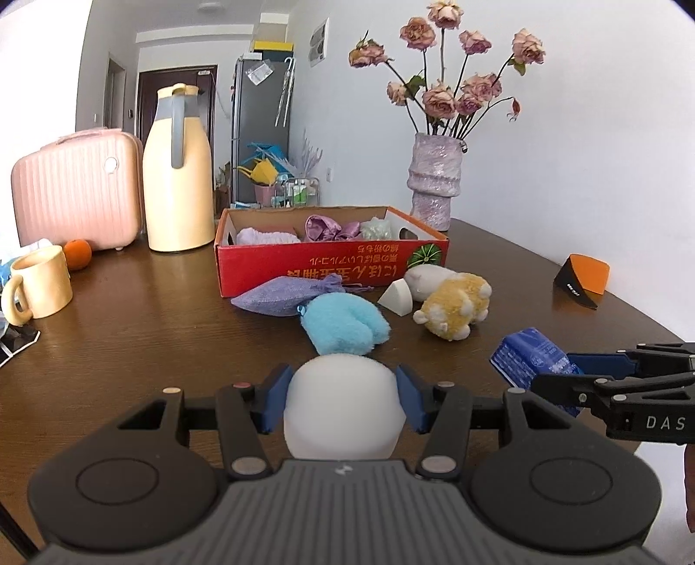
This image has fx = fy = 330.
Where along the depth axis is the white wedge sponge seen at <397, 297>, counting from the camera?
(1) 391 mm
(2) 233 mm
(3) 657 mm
1

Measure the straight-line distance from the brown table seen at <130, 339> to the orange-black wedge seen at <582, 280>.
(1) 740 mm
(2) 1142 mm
1

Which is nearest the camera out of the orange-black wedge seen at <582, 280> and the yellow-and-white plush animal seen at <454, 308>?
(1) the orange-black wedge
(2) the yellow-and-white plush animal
2

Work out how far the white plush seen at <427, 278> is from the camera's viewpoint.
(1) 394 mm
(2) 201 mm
1

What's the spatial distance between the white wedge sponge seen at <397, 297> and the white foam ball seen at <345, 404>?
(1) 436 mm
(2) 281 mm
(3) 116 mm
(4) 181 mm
2

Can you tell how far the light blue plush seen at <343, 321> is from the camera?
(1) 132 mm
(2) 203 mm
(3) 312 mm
3

